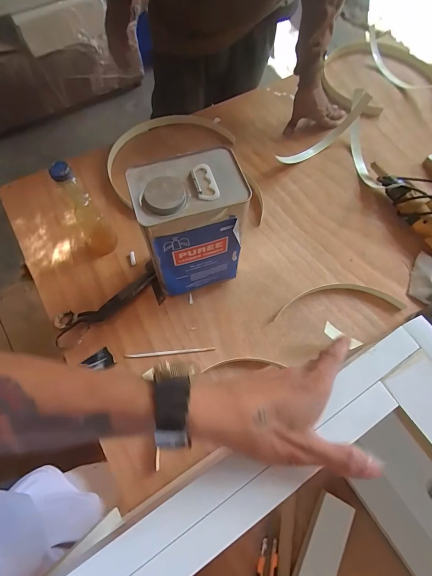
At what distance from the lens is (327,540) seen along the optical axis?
44.4 cm

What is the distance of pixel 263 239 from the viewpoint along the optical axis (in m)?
0.662

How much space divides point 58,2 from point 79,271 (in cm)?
148.2

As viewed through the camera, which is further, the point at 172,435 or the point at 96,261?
the point at 96,261

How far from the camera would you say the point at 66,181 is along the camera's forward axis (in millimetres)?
477

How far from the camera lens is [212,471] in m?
0.228

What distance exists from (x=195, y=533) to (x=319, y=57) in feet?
2.803

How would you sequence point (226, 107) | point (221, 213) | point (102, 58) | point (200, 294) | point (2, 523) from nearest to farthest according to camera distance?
point (2, 523), point (221, 213), point (200, 294), point (226, 107), point (102, 58)

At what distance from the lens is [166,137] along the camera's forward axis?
0.800 metres

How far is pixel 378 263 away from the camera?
63.9 centimetres

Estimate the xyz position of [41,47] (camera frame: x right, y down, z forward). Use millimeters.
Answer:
(-880, -1208, 1540)

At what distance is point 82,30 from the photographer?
57.34 inches

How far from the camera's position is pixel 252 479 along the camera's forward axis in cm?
22.5

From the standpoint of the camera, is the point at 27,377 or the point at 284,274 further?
the point at 284,274

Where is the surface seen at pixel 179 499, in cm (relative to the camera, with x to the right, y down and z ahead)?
(-2.6, 15.2, 22.0)

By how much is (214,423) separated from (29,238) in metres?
0.642

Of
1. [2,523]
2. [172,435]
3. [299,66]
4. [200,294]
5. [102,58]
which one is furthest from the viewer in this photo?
[102,58]

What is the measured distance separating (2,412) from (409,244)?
73.1 centimetres

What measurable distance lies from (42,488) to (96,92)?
2046 mm

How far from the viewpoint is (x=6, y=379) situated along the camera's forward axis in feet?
0.671

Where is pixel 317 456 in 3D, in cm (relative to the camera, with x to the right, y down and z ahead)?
(6.9, 11.5, 21.0)

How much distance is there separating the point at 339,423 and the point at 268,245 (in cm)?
46.2

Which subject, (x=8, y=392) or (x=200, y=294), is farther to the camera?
(x=200, y=294)
